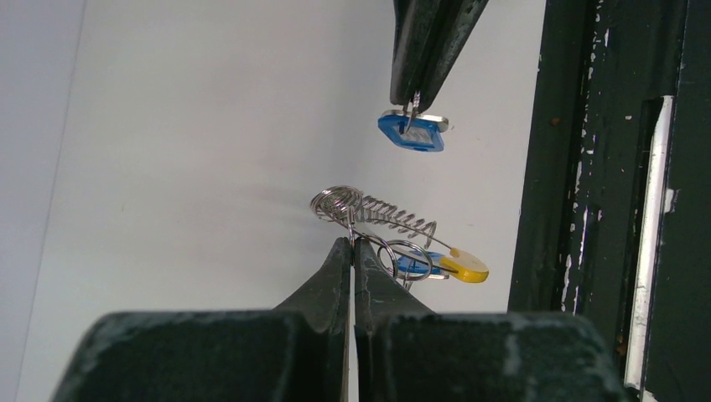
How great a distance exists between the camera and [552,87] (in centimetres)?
32.3

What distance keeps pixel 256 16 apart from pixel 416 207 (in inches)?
12.69

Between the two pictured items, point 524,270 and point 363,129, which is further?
point 363,129

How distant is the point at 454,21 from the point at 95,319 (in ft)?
2.073

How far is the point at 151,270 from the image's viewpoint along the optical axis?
1.603 feet

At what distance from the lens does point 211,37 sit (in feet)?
1.589

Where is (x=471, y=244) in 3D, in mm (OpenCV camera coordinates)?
(104, 37, 333)

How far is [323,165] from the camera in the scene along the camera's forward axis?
40.0 centimetres

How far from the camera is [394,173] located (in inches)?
14.46

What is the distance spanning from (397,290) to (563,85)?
1.032 ft

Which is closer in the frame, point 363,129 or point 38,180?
point 363,129

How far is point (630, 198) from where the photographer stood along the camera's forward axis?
28.7cm

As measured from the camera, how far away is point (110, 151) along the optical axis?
54.5 cm

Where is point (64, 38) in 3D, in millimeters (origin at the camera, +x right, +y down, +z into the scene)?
(-477, -270, 582)

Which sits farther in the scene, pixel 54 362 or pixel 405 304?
pixel 54 362

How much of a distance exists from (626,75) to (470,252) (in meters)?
0.195

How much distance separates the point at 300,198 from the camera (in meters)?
0.407
